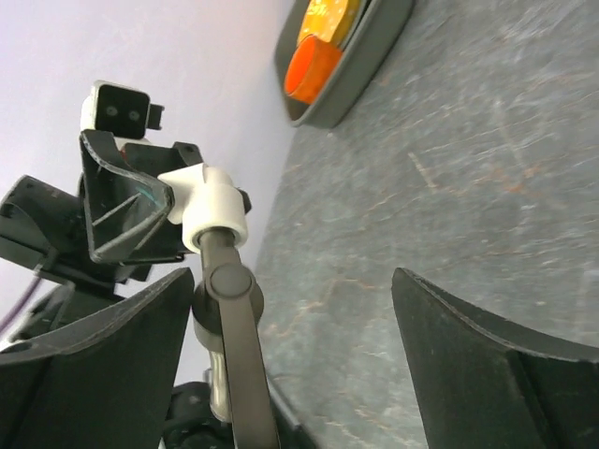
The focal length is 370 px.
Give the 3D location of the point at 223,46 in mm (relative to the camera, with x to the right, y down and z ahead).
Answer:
(-145, -348, 706)

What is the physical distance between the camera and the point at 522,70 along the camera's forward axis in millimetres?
294

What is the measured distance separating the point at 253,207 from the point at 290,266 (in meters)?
0.23

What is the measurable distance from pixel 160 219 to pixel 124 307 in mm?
115

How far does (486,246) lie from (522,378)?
24.2cm

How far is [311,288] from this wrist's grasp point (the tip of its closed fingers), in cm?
35.5

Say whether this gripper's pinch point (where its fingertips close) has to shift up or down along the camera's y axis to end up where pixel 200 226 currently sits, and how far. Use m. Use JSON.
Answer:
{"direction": "up", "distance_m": 0.020}

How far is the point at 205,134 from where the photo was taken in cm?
70.9

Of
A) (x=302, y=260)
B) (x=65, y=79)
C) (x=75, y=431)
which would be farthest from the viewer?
(x=65, y=79)

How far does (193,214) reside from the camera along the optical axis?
20.2 cm

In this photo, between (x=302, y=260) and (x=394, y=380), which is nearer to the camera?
(x=394, y=380)

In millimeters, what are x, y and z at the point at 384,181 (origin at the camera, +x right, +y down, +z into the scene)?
(98, -49, 417)

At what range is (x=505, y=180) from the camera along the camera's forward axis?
28.3cm

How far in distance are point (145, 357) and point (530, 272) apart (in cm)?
24.9

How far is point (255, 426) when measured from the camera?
104 millimetres

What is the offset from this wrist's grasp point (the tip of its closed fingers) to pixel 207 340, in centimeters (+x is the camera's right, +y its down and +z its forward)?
(-3.5, 2.6, 0.1)

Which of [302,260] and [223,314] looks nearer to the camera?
[223,314]

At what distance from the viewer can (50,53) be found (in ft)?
1.94

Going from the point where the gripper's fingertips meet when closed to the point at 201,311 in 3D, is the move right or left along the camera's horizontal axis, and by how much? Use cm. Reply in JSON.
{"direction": "left", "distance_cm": 3.8}

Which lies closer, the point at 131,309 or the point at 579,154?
the point at 131,309

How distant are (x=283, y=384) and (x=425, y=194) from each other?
1.048 ft

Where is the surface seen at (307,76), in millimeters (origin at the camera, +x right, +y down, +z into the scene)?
(13, -198, 485)

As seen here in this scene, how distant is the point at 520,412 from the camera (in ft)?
0.22

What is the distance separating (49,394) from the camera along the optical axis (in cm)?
6.3

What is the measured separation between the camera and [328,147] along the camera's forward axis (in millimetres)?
561

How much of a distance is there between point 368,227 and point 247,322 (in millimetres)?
301

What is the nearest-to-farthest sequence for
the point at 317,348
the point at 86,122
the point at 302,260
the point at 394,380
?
the point at 86,122, the point at 394,380, the point at 317,348, the point at 302,260
